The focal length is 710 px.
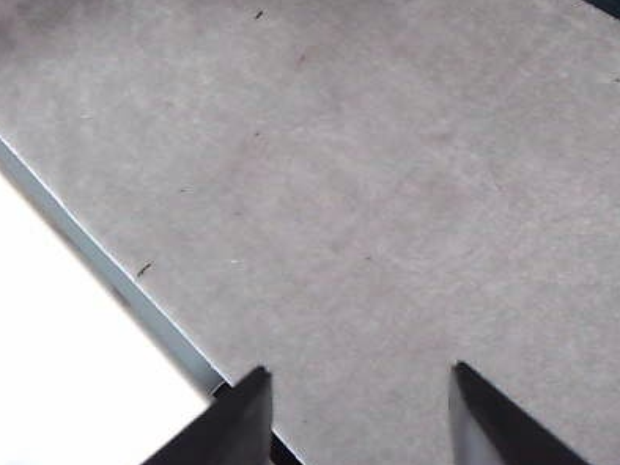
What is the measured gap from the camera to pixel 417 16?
369 mm

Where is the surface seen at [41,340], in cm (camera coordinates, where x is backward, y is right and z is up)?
(-36.4, -13.2, -5.3)

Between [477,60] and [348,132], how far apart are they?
74 mm

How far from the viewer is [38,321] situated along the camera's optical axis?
368 millimetres

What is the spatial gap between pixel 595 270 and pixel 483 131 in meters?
0.084

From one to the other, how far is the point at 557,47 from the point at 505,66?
0.026m

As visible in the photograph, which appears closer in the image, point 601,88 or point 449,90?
point 601,88

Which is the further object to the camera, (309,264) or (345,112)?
(345,112)

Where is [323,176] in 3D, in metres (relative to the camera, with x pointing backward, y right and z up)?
(-0.351, 0.007, 0.028)

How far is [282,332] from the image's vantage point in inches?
12.98

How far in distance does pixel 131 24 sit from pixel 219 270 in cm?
17.3

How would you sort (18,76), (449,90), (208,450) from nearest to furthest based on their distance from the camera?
1. (208,450)
2. (449,90)
3. (18,76)

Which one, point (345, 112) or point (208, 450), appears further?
point (345, 112)

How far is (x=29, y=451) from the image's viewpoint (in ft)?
1.127

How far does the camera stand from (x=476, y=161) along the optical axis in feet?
1.081

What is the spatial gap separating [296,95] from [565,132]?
13.9cm

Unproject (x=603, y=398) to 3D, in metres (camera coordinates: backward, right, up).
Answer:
(-0.279, 0.117, -0.066)

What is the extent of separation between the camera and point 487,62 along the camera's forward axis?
1.137 ft

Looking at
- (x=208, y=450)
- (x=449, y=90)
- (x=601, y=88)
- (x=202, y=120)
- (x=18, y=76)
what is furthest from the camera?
(x=18, y=76)

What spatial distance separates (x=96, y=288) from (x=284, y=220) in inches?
3.97

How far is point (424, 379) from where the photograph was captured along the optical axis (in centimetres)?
30.3

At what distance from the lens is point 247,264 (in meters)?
0.347

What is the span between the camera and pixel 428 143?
34.0 cm
